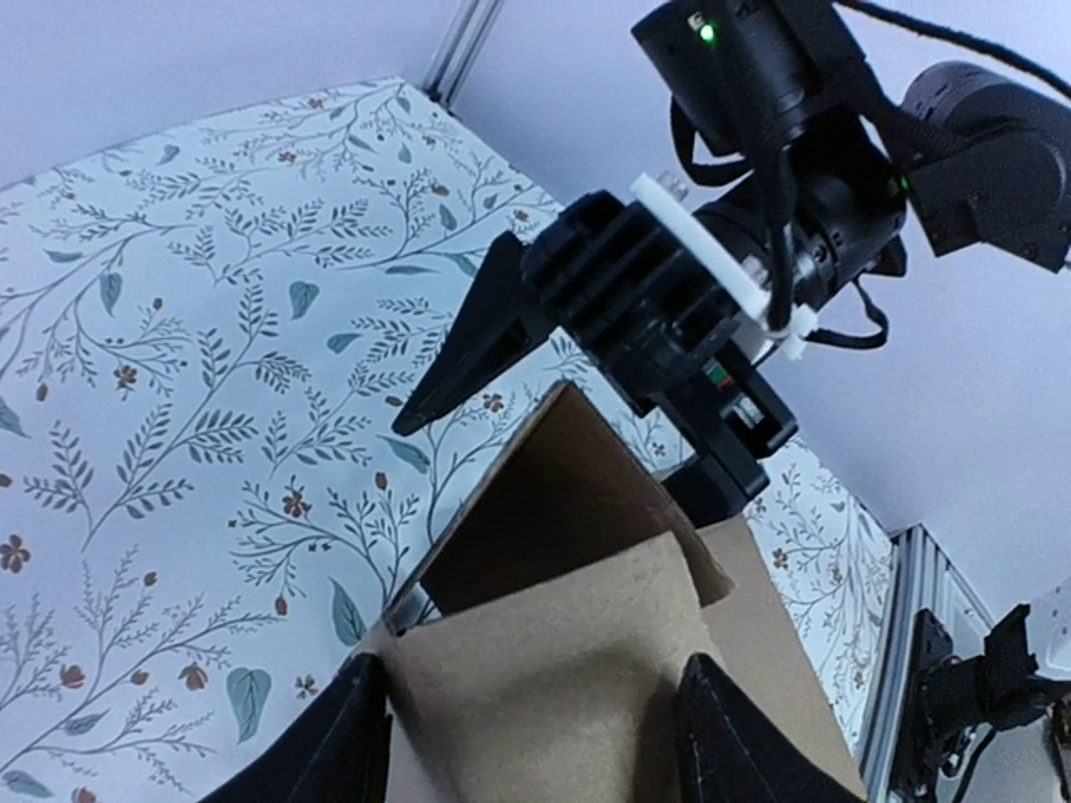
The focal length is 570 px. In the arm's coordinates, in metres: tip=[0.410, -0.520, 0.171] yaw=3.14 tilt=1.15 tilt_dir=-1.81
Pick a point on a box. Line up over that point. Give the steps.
Box: at (571, 581)
Spot straight below the gripper: (532, 687)
Offset right in the image: about 0.003 m
Offset up in the image: about 0.019 m
Image right, in the arm's axes = (cos(yaw), sin(yaw)) = (cos(3.14), sin(3.14)) = (-1.000, 0.002)
Image up, in the arm's axes = (-sin(yaw), cos(yaw)) = (-0.002, -1.000)
Move = offset right * image right + offset up * image up = 0.003 * (-1.000, 0.002) + 0.019 * (-0.002, -1.000) = (-0.003, -0.019) m
Goal = tip + move = (0.410, -0.520) + (-0.003, -0.019) = (0.407, -0.539) m
Distance to move = sqrt((-0.003)^2 + (-0.019)^2) = 0.019 m
Lined up before the move (within 0.02 m)? 0.019 < 0.02, so yes
